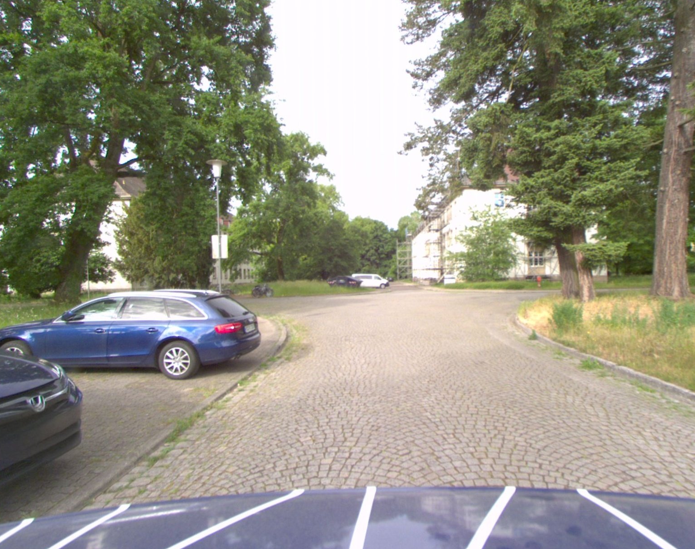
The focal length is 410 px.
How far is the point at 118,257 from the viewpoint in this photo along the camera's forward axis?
1618 inches

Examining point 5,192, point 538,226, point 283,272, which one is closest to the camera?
point 538,226

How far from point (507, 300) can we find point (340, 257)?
4910 centimetres

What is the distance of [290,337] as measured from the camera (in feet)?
41.8

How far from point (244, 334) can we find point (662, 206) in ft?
45.3

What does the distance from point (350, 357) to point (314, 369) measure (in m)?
1.16

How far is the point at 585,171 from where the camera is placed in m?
12.8

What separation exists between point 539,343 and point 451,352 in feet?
8.14

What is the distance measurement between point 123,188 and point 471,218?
137ft

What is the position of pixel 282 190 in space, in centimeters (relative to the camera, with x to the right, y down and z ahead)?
(-1012, -1344, 6689)

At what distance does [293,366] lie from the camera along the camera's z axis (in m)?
8.48

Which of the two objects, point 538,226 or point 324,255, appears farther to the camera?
point 324,255

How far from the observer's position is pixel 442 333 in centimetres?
1152

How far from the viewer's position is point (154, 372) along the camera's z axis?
6935 millimetres

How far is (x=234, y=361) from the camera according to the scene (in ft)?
22.9

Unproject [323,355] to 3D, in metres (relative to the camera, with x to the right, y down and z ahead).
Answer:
(-0.50, 1.82, 9.28)

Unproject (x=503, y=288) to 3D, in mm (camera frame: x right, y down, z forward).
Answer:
(14671, 1320, 37339)

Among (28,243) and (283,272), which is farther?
(283,272)

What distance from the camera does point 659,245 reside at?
43.0ft

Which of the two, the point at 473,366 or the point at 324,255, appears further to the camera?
the point at 324,255

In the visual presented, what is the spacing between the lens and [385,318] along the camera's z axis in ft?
51.3

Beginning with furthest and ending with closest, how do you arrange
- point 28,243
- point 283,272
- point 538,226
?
point 283,272
point 28,243
point 538,226

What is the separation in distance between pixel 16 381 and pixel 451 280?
47368 millimetres
